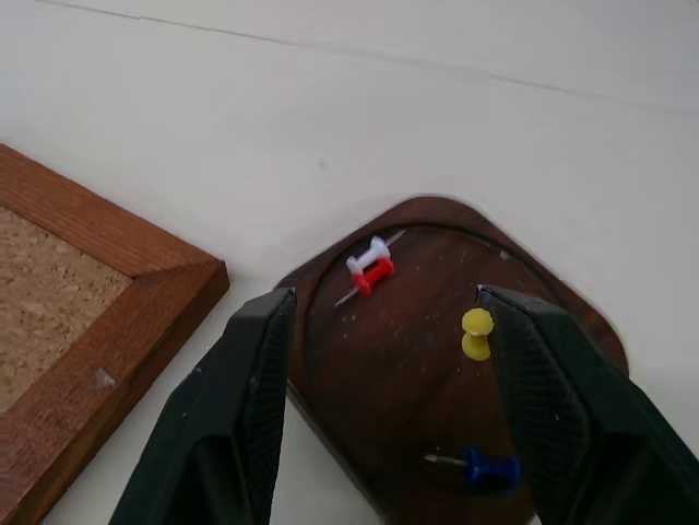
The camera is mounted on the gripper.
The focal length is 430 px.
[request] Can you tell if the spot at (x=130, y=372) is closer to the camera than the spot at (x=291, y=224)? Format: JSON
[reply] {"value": true}
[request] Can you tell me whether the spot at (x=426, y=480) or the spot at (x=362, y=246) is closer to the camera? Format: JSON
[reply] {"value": "spot at (x=426, y=480)"}
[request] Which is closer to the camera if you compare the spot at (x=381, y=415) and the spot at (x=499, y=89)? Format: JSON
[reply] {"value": "spot at (x=381, y=415)"}
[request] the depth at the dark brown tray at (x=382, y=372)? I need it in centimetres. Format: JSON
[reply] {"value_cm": 12.6}
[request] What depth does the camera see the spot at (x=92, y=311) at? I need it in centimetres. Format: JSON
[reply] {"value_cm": 12.3}
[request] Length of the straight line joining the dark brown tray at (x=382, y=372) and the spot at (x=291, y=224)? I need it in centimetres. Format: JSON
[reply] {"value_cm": 6.8}
